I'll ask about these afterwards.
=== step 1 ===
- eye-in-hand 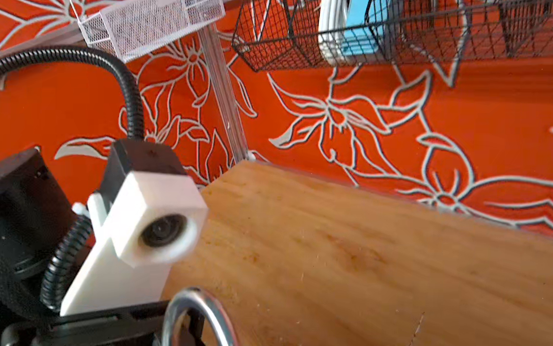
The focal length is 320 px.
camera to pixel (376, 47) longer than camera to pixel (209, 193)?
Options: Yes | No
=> No
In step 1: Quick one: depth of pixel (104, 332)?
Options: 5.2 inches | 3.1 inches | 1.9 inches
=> 5.2 inches
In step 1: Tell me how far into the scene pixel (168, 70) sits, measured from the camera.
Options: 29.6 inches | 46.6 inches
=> 29.6 inches
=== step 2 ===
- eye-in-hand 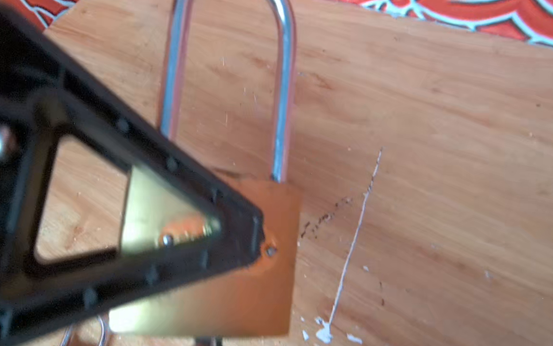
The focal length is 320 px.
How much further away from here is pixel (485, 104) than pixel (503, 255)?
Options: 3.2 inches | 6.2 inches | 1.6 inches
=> 3.2 inches
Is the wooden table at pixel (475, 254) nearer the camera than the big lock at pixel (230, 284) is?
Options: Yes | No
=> No
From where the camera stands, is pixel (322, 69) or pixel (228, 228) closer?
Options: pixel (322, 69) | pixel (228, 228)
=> pixel (228, 228)
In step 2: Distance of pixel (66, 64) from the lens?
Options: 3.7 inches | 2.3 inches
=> 2.3 inches
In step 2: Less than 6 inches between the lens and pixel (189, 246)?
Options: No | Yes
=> Yes
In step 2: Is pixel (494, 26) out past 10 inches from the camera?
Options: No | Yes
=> Yes
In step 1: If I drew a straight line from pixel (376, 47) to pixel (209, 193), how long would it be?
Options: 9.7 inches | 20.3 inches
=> 20.3 inches
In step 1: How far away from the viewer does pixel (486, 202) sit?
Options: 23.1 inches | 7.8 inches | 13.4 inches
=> 23.1 inches
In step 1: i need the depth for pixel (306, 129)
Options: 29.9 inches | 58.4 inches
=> 29.9 inches
